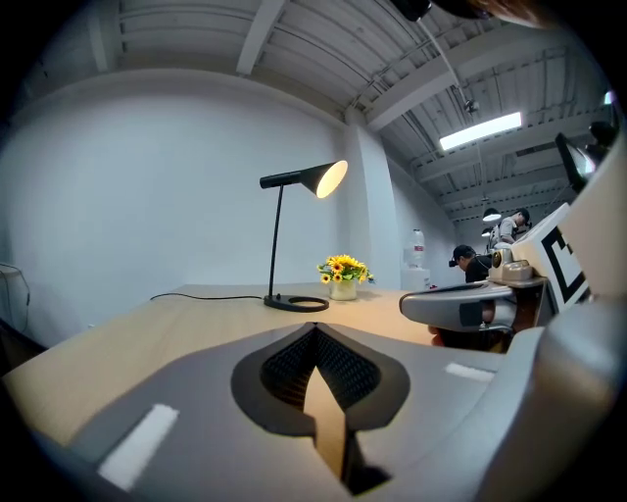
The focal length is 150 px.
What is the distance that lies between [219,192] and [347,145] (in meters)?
1.532

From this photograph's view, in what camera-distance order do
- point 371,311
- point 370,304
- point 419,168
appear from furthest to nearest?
point 419,168
point 370,304
point 371,311

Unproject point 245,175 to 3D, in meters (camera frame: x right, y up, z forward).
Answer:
(-0.490, 0.539, 0.960)

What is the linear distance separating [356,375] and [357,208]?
145.9 centimetres

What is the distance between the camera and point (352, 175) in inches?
57.50

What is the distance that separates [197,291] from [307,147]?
146.7cm

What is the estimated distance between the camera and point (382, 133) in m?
2.045

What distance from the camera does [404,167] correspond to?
93.53 inches

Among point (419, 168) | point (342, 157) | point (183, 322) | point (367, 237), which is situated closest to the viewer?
point (183, 322)

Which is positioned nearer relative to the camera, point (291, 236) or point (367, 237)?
point (291, 236)

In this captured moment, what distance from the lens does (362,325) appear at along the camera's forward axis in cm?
29.5

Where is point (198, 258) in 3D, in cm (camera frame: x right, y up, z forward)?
(-69.3, -5.3, 76.7)

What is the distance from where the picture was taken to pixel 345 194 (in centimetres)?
146.3

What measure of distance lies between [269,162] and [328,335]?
128.9cm

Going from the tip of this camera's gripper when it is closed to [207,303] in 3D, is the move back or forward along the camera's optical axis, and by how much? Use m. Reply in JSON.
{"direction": "forward", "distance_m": 0.270}

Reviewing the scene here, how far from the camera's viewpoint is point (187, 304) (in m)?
0.340

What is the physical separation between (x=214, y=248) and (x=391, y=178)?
264.9 cm

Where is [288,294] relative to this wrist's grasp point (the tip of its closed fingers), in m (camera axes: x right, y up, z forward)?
(-0.114, -0.144, 0.519)

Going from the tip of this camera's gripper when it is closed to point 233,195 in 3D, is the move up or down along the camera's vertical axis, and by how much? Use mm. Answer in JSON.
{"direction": "up", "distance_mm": 424}

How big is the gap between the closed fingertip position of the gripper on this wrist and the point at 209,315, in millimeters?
334

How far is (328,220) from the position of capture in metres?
1.300

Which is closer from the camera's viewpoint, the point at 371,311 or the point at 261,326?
the point at 261,326

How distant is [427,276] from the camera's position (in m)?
1.435

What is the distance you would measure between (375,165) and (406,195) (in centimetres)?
135.5

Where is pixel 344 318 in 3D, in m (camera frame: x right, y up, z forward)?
(0.078, -0.168, 0.340)

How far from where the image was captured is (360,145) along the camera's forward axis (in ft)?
4.597

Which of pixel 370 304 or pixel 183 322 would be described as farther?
pixel 370 304
